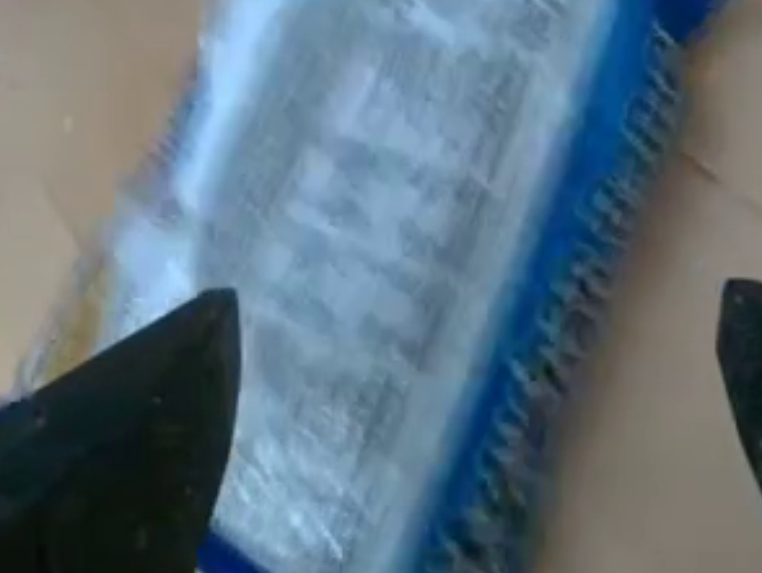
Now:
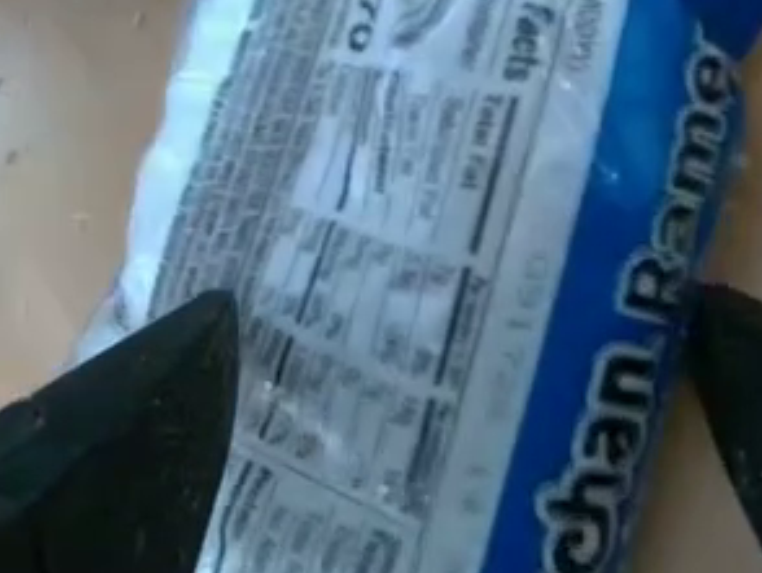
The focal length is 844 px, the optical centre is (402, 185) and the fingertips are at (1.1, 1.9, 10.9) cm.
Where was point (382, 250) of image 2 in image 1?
[412, 172]
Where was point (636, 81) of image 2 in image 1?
[611, 57]
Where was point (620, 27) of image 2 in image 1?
[603, 15]
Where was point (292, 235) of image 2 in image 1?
[330, 155]
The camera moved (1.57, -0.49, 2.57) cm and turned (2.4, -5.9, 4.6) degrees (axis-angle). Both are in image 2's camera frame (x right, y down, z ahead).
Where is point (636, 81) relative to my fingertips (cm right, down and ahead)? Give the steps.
In image 1: (611, 57)
Lens distortion: small
Without the rotation = (611, 57) rotated by (-2.4, 5.9, -4.6) degrees = (694, 69)
Shift in x = 694 - 636 = 58 px
Pixels from centre = 694 - 402 = 292 px
Depth = (focal length * move right - pixels from centre * move ahead) / shift = (844 * 1.57 - 292 * 2.57) / 58 = (1325.08 - 750.44) / 58 = 574.64 / 58 = 9.9 cm
Right of the camera = (x - centre x) * depth / focal length = (636 - 402) * 9.9 / 844 = 2.7 cm
Down from the camera = (y - centre y) * depth / focal length = (81 - 185) * 9.9 / 844 = -1.2 cm
Offset = (right, down, depth) - fingertips = (2.7, -1.2, 9.9) - (1.1, 1.9, 10.9) = (1.6, -3.1, -1.0) cm
Is that point where the fingertips would close? no
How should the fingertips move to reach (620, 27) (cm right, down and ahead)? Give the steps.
In image 1: (603, 15)
Lens distortion: small
Without the rotation = (603, 15) rotated by (-2.4, 5.9, -4.6) degrees = (682, 28)
Shift in x = 682 - 620 = 62 px
Pixels from centre = 682 - 402 = 280 px
Depth = (focal length * move right - pixels from centre * move ahead) / shift = (844 * 1.57 - 280 * 2.57) / 62 = (1325.08 - 719.6) / 62 = 605.48 / 62 = 9.8 cm
Right of the camera = (x - centre x) * depth / focal length = (620 - 402) * 9.8 / 844 = 2.5 cm
Down from the camera = (y - centre y) * depth / focal length = (27 - 185) * 9.8 / 844 = -1.8 cm
Offset = (right, down, depth) - fingertips = (2.5, -1.8, 9.8) - (1.1, 1.9, 10.9) = (1.4, -3.7, -1.1) cm
Is that point where the fingertips would close? no
